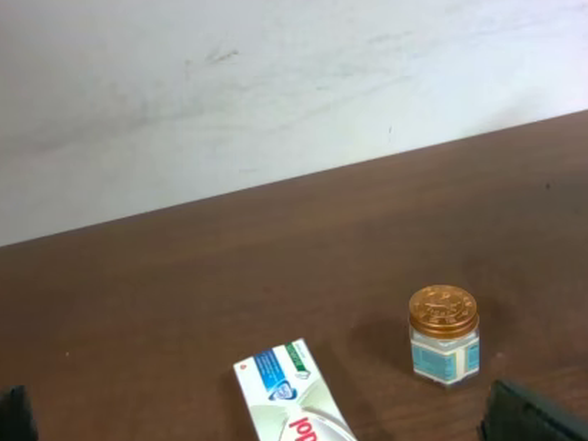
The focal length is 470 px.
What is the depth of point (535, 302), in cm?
33.4
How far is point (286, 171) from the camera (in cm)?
63.0
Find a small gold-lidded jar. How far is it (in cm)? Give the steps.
Position in the image: (441, 305)
Endpoints: (444, 285), (444, 384)
Apparent span = 384 − 285 = 99 px
Real span ≈ 6.1 cm
Depth = focal length × real span / apparent span = 470 × 6.1 / 99 = 29.0 cm
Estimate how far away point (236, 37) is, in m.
0.549
